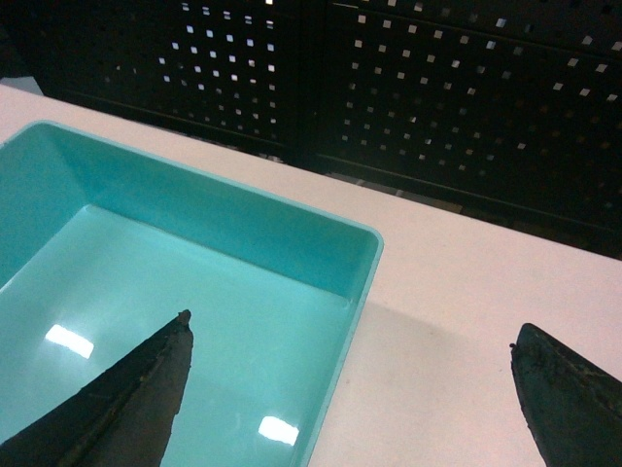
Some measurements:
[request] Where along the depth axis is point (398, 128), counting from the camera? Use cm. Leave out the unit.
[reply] 67.5
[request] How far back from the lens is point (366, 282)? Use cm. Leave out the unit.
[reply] 26.0
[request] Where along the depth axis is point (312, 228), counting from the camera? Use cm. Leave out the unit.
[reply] 29.8
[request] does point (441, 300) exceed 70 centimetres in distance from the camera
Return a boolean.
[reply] false
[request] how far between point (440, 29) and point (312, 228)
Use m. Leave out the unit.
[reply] 0.406
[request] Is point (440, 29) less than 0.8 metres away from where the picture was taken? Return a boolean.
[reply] true
